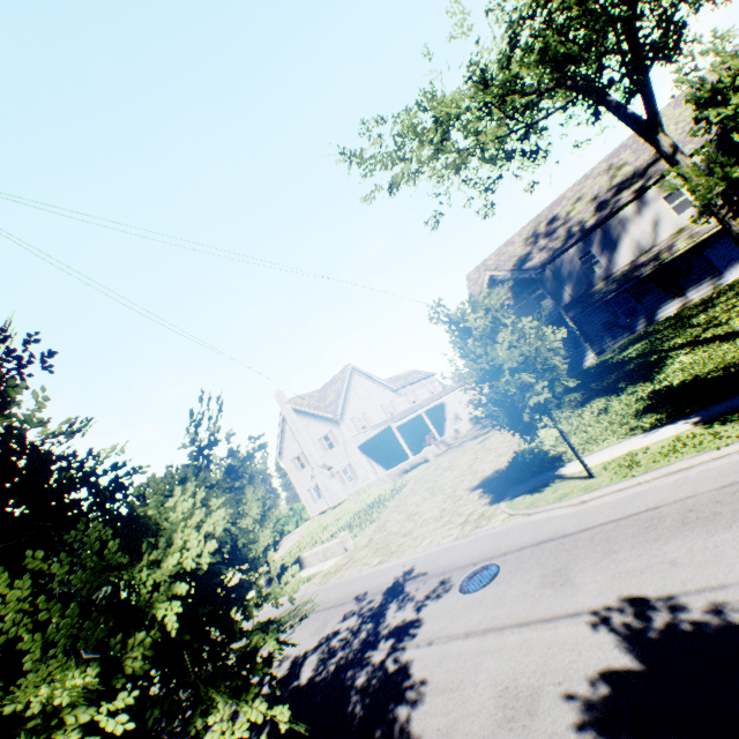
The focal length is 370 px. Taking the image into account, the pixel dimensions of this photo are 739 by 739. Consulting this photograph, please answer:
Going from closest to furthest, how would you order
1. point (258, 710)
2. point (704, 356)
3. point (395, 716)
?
point (258, 710) < point (395, 716) < point (704, 356)

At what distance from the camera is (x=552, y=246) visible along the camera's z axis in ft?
82.7

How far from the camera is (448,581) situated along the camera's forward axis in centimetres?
948

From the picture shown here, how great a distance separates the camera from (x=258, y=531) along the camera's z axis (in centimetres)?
1967

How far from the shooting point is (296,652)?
1088 centimetres

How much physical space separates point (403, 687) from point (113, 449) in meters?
6.54

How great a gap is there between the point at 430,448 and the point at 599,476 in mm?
19429

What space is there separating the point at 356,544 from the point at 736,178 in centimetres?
2001

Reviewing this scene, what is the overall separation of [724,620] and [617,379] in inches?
557

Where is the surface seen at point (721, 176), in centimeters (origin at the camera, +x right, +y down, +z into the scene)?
(674, -371, 708)

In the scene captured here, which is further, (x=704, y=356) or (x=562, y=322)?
(x=562, y=322)

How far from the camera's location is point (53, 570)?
5.95ft

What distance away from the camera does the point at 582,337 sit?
2445 centimetres

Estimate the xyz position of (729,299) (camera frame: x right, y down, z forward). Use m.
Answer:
(16.47, -3.20, 16.92)

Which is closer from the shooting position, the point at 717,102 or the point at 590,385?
the point at 717,102

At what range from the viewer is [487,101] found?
1554cm

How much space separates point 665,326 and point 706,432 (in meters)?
13.6

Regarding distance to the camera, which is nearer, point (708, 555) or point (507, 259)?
point (708, 555)

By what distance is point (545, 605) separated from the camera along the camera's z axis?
6434 mm

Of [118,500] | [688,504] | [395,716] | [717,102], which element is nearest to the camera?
[118,500]

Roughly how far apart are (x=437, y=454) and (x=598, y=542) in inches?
876

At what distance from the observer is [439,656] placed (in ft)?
22.3

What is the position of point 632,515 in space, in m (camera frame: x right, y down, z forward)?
(5.35, 2.97, 7.52)
